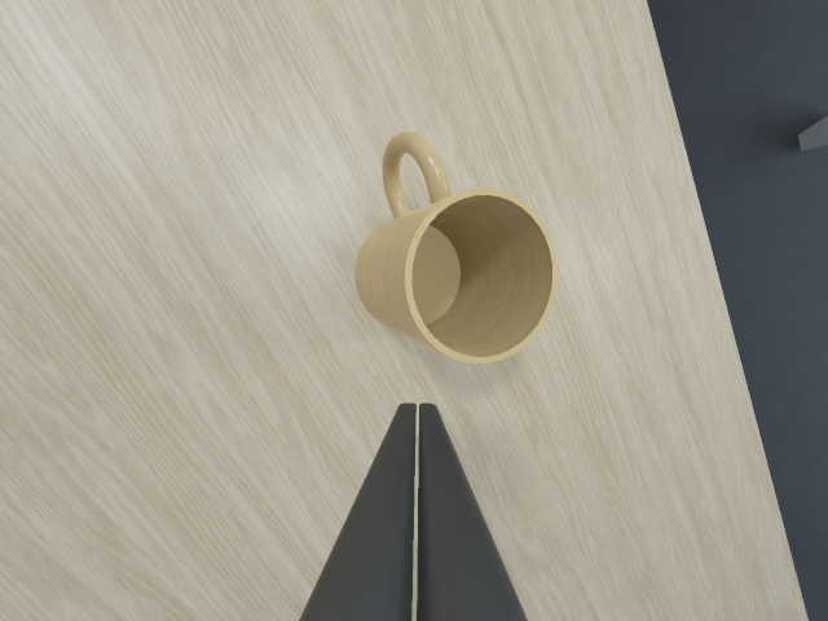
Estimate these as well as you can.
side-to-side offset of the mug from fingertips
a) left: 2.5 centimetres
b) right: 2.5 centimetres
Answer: b) right: 2.5 centimetres
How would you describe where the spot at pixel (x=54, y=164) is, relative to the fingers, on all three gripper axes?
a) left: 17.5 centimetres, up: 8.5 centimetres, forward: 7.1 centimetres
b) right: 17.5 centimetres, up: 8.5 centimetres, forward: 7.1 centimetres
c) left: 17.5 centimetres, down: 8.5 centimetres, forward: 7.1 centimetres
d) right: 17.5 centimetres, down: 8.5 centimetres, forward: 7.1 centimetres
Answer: a) left: 17.5 centimetres, up: 8.5 centimetres, forward: 7.1 centimetres
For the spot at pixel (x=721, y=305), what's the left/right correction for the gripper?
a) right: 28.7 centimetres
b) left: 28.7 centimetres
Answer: a) right: 28.7 centimetres
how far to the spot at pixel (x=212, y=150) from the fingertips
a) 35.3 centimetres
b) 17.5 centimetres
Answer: b) 17.5 centimetres
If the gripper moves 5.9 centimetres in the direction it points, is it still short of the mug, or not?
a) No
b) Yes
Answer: b) Yes
